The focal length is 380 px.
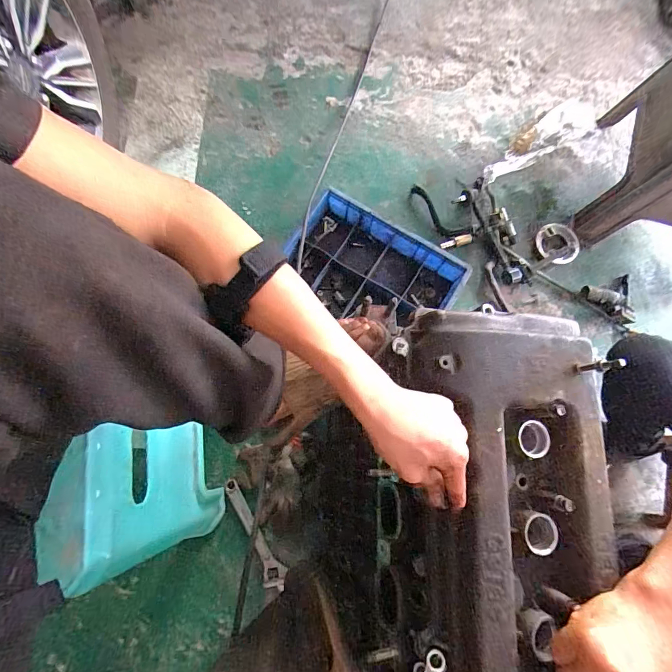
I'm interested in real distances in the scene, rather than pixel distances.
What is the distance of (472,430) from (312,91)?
3.663 ft

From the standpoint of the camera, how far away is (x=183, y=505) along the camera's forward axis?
0.714 m

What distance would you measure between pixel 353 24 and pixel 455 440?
130.1 centimetres

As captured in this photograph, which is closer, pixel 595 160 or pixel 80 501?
pixel 80 501

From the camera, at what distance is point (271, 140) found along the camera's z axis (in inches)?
43.31

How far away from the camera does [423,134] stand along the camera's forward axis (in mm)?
1160

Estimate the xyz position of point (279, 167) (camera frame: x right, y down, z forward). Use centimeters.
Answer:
(-16.3, -48.4, 108.8)

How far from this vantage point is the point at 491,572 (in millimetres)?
338

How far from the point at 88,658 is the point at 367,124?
1505 mm

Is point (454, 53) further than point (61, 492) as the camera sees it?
Yes

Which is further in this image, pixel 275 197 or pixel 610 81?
pixel 610 81

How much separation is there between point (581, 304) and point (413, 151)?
65.2cm

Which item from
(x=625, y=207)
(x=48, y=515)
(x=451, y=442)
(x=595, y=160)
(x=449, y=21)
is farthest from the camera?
(x=449, y=21)

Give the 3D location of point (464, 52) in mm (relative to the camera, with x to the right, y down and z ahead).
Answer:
(427, -939, 1253)

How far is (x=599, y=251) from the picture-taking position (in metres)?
1.063

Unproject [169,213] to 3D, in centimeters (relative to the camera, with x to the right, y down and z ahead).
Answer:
(-11.8, -8.7, 26.8)

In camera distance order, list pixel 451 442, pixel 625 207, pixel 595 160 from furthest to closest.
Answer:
pixel 595 160 → pixel 625 207 → pixel 451 442

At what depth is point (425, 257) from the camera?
1.004 metres

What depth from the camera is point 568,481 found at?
0.371 m

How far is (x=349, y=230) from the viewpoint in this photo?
0.986m

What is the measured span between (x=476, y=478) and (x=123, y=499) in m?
0.476

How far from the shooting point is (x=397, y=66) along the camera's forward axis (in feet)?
3.875

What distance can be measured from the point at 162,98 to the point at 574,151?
4.067 ft
